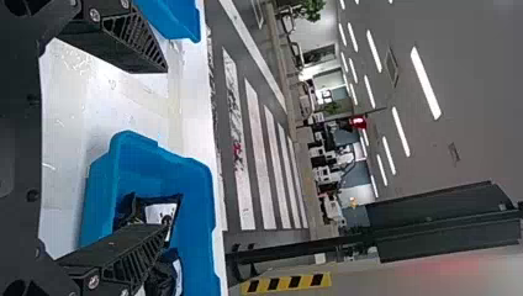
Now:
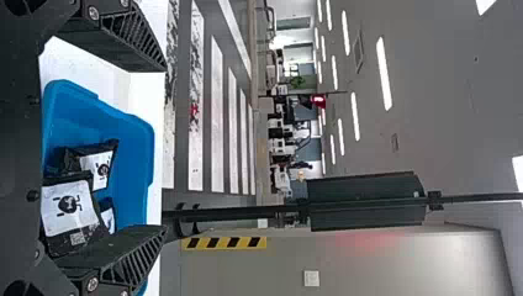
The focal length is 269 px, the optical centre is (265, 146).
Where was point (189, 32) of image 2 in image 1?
[224, 78]
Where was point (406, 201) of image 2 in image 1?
[492, 217]
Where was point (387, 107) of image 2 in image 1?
[436, 116]
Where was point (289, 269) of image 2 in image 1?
out of view
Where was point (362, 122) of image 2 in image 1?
[409, 136]
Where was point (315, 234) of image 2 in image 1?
[384, 266]
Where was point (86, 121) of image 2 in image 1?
[148, 170]
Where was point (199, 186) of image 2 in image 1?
[251, 225]
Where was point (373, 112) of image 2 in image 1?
[420, 124]
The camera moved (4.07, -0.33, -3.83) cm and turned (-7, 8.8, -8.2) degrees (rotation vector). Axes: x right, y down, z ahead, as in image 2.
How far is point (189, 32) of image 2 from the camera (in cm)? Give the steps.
Match in image 1: (224, 78)
Lens distortion: small
With the camera's turn undone = (224, 78) rotated by (7, -8.8, 8.2) degrees = (191, 30)
Shift in x = 191 - 189 = 2 px, too small to triangulate
Estimated depth ≈ 300.6 cm
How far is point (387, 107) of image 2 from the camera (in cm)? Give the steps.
Match in image 1: (436, 116)
Lens distortion: small
With the camera's turn undone = (436, 116) rotated by (7, -8.8, 8.2) degrees = (389, 106)
Shift in x = 389 - 387 = 2 px, too small to triangulate
Estimated depth ≈ 441.8 cm
